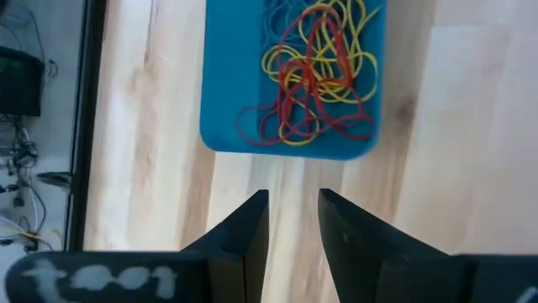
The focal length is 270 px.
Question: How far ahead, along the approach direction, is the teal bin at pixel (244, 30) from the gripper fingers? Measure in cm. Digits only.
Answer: 16.2

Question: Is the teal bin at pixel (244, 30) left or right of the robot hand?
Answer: left

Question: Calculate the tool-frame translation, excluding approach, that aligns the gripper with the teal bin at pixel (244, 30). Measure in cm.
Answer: left: 3.4 and up: 7.6

